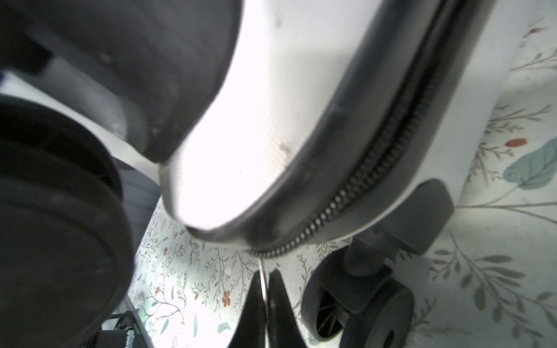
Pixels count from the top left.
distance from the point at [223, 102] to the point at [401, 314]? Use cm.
13.4 cm.

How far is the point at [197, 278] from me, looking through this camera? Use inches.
12.5 in.

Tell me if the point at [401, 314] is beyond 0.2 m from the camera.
No.

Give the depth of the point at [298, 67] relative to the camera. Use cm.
4.0 cm.

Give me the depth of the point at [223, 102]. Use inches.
1.7 in.

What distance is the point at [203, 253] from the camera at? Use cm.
33.6 cm.

